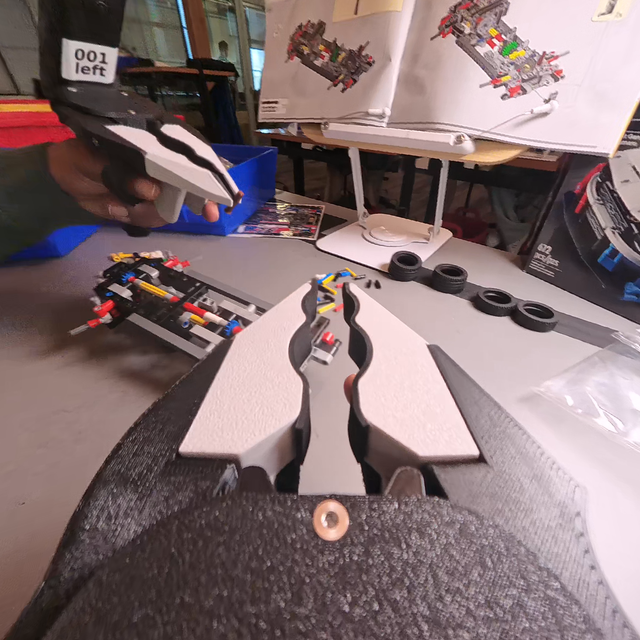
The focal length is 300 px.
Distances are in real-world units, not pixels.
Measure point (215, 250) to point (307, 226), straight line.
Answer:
Approximately 17.7 cm
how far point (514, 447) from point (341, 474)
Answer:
Approximately 15.5 cm
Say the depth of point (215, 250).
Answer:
Approximately 47.0 cm
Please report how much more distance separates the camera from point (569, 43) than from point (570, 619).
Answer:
Approximately 23.6 cm
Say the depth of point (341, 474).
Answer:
Approximately 19.8 cm
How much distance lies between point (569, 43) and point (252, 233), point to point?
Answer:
Approximately 45.7 cm
